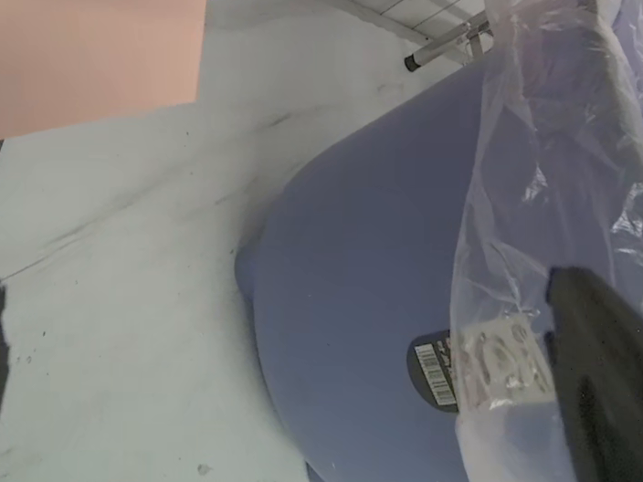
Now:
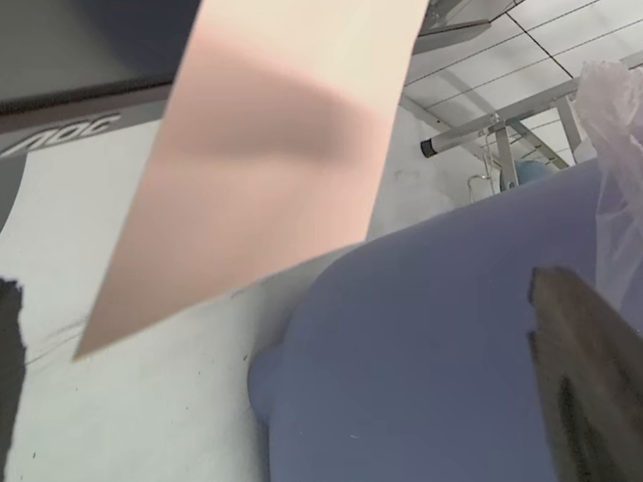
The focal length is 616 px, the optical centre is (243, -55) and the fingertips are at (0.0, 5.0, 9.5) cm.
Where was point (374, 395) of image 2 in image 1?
[325, 262]
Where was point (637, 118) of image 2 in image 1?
out of view
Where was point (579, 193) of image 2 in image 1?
[480, 70]
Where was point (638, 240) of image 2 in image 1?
[501, 97]
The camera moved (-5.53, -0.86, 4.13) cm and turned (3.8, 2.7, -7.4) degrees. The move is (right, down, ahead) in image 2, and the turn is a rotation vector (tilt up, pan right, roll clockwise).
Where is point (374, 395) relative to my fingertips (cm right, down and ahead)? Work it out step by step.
Same point in image 1: (325, 262)
Lens distortion: small
Corrected for the turn = (325, 262) rotated by (-3.8, -2.7, 7.4) degrees = (253, 321)
Parallax in x = 253 - 374 = -121 px
Pixels from centre = 253 - 243 = 10 px
Depth = (focal length * move right - pixels from centre * move ahead) / parallax = (616 * (-5.53) - 10 * 4.13) / (-121) = (-3406.48 - 41.3) / (-121) = -3447.78 / (-121) = 28.5 cm
Right of the camera: about 6.1 cm
Down from the camera: about 19.6 cm
From the fingertips = (right, down, depth) - fingertips = (6.1, 19.6, 28.5) - (0.0, 5.0, 9.5) = (6.1, 14.6, 19.0) cm
Is that point where the fingertips would close? no
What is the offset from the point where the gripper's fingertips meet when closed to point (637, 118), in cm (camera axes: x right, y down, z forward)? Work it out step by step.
Same point in image 1: out of view, so can't triangulate
Depth: about 28.0 cm
Right of the camera: about 17.9 cm
Down from the camera: about 7.4 cm
From the fingertips = (right, down, depth) - fingertips = (17.9, 7.4, 28.0) - (0.0, 5.0, 9.5) = (17.9, 2.4, 18.5) cm
Is that point where the fingertips would close? no
